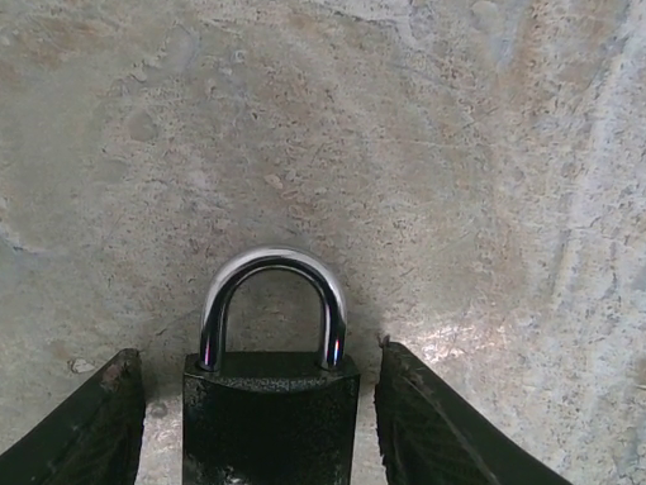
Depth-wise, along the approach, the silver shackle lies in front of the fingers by 0.007 meters.
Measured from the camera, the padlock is 0.086 meters away.
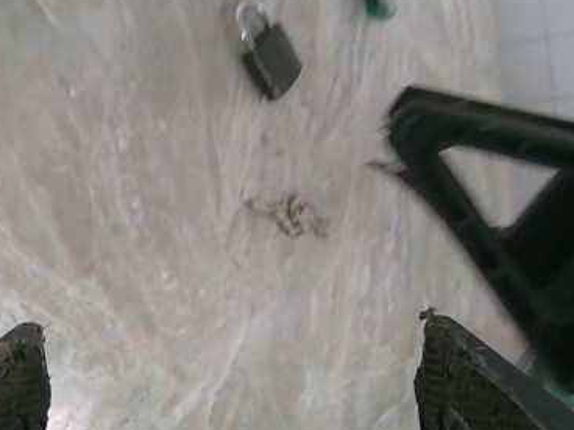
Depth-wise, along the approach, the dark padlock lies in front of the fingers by 0.224 meters.
